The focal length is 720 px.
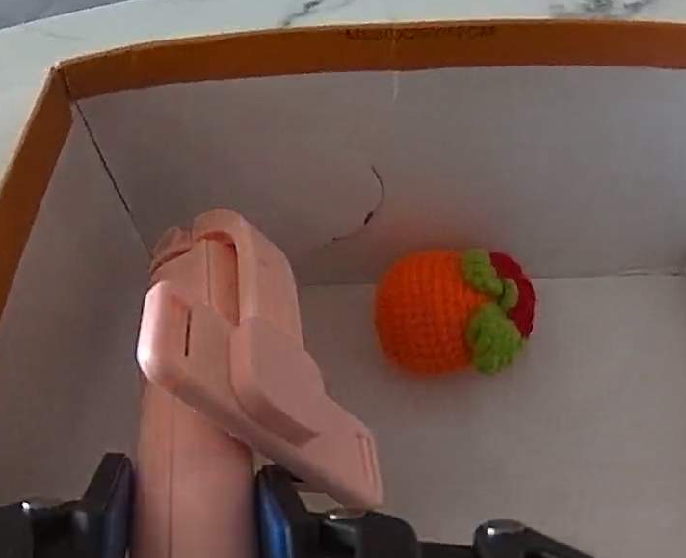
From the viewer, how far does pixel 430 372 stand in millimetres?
237

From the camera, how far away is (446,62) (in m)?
0.198

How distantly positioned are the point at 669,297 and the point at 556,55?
111 millimetres

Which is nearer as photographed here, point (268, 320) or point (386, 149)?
point (268, 320)

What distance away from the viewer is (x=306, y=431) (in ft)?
0.396

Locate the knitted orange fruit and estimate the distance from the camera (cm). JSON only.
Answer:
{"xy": [451, 312], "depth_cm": 22.6}

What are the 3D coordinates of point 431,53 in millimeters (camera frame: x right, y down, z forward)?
(26, -63, 195)

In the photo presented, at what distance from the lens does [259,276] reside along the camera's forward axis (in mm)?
138

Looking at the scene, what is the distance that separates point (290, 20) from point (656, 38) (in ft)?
0.820

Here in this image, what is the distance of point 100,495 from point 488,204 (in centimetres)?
17.7

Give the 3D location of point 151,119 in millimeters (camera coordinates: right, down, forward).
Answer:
(-58, -50, 214)

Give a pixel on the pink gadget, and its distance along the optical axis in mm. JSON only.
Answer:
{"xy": [210, 409], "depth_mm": 115}

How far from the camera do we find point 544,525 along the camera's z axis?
0.698 ft

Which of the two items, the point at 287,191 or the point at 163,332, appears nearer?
the point at 163,332

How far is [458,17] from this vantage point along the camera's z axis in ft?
1.248

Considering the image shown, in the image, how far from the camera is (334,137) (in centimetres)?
22.2

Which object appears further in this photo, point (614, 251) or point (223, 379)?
point (614, 251)

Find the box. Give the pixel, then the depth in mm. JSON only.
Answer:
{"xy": [403, 57], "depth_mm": 197}

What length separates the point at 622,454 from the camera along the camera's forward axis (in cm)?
22.4

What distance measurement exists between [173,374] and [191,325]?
1.1cm
